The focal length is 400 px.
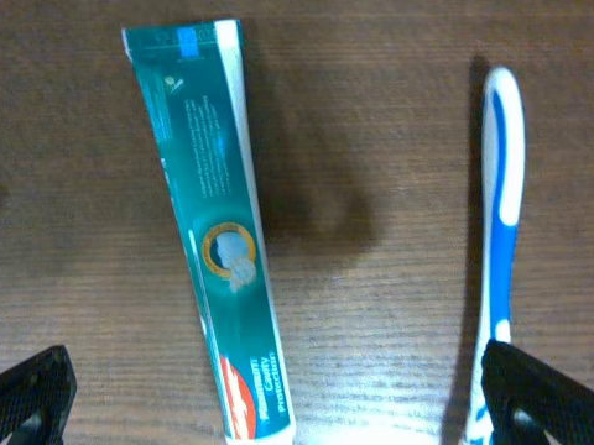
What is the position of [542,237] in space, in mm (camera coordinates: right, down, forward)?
(85, 5, 145)

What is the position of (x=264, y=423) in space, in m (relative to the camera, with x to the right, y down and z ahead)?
(-0.010, 0.057, 0.114)

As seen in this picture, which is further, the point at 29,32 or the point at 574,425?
the point at 29,32

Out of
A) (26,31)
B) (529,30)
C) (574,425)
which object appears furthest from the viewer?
(529,30)

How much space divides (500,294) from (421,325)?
0.088ft

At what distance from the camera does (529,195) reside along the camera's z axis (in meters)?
0.14

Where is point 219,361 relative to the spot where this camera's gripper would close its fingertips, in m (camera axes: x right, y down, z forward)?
(-0.014, 0.005, 0.018)

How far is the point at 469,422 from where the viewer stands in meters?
0.14

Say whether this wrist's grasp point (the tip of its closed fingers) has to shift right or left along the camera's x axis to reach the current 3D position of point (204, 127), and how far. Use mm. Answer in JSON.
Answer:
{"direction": "left", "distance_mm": 19}

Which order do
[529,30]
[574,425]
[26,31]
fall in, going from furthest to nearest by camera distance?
[529,30] > [26,31] > [574,425]

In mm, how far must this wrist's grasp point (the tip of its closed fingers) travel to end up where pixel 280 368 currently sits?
25

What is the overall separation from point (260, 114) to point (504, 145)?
0.08 metres

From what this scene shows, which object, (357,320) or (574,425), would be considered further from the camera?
(357,320)

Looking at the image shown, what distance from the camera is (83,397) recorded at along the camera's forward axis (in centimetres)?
12.7

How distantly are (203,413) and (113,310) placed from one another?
4.6 centimetres

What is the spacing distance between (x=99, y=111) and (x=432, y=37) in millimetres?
112

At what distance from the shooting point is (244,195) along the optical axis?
11.6 cm

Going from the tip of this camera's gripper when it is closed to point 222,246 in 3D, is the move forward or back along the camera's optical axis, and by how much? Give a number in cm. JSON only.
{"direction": "forward", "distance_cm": 1.8}

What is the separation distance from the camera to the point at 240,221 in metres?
0.12

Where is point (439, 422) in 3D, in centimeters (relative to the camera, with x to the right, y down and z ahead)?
(5.0, 7.0, 14.4)

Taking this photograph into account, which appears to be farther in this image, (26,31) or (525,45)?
(525,45)

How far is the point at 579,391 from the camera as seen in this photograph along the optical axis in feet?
0.24

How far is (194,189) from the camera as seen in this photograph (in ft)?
0.37

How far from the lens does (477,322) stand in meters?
0.14

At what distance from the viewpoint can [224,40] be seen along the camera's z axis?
0.12 m

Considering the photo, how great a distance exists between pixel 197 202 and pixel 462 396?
11.3 cm

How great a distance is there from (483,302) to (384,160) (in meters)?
0.06
